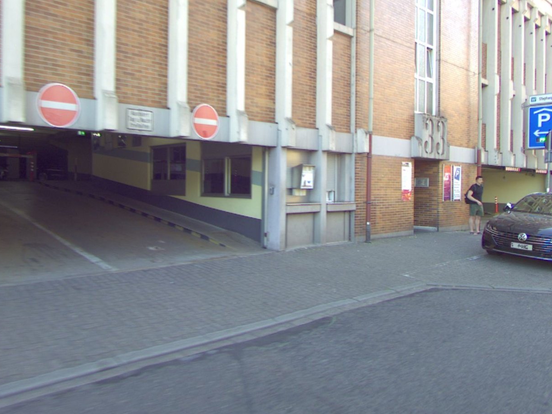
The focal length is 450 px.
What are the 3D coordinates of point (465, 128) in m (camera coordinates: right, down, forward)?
(5.93, -2.43, 15.14)

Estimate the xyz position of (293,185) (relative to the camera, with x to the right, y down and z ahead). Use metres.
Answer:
(0.35, -0.44, 9.78)

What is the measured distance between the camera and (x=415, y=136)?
1281cm

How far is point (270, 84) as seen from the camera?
358 inches

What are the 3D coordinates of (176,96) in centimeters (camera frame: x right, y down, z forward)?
(-164, -176, 721)

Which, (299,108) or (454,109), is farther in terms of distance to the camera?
(454,109)

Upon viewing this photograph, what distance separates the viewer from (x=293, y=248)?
378 inches

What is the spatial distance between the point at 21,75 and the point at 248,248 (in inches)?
206

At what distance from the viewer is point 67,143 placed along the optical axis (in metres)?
22.6

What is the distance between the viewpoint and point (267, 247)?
947 centimetres

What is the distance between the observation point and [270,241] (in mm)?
9440

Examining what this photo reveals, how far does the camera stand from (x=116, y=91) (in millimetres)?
6670

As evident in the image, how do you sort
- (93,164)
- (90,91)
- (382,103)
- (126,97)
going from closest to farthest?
(90,91) → (126,97) → (382,103) → (93,164)

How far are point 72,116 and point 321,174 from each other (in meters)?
5.69

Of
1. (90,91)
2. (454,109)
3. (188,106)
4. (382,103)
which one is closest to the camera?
(90,91)

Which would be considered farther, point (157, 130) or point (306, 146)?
point (306, 146)

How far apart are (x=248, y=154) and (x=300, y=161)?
1.17 m

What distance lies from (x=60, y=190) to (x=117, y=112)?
941 cm

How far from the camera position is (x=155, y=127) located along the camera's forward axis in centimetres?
702

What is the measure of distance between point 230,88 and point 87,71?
275 cm

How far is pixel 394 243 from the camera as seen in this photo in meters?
11.0

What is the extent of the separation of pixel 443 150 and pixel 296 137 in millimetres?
6230

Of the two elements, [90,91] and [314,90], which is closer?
[90,91]
